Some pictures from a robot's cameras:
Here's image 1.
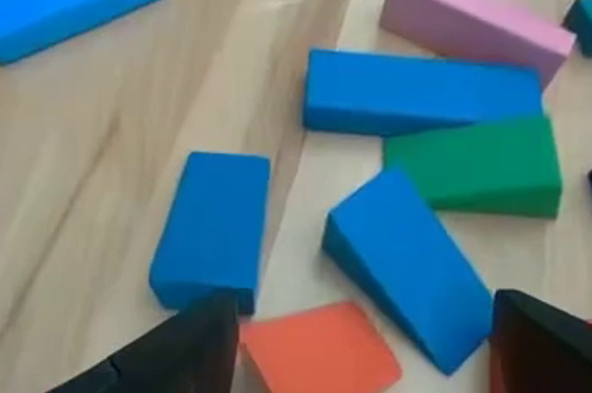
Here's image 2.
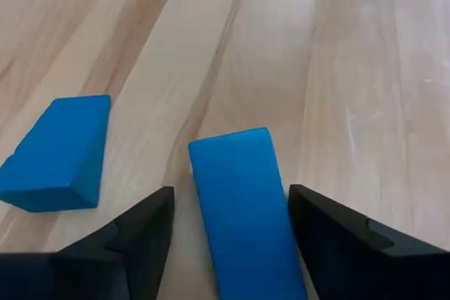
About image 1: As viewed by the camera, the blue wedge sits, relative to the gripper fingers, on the right.
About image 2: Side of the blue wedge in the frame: left.
